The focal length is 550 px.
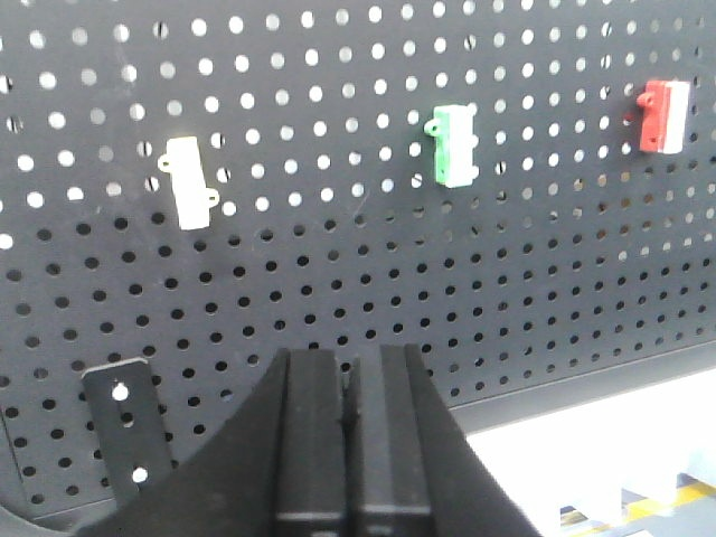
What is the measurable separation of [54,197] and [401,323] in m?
0.179

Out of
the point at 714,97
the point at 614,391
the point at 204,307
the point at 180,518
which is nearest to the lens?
the point at 180,518

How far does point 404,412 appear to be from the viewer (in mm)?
90

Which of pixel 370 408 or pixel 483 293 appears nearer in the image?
pixel 370 408

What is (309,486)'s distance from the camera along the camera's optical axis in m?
0.075

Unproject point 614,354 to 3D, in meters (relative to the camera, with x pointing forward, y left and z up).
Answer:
(0.352, -0.170, -0.068)

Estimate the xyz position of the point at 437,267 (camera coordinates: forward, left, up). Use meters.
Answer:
(0.299, -0.050, -0.012)

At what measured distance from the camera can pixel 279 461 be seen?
78mm

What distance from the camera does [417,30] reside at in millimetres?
267

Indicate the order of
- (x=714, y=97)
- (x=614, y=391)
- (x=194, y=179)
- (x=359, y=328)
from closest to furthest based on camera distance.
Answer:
(x=194, y=179)
(x=359, y=328)
(x=714, y=97)
(x=614, y=391)

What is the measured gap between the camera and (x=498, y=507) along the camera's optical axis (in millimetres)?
69

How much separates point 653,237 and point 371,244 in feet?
0.585

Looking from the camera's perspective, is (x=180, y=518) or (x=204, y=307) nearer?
(x=180, y=518)

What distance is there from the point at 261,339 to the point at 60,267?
9.8cm

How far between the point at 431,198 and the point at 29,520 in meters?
0.253

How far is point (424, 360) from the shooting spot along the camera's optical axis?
1.023 ft

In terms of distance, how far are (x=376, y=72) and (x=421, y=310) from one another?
0.127 m

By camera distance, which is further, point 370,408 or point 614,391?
point 614,391

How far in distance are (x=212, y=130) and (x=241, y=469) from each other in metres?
0.202

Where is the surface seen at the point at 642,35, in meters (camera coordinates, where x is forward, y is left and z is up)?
(0.301, -0.161, 0.114)

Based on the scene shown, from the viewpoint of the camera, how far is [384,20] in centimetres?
26.2

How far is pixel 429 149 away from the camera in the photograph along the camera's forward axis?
11.10 inches

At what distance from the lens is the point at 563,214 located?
1.027ft
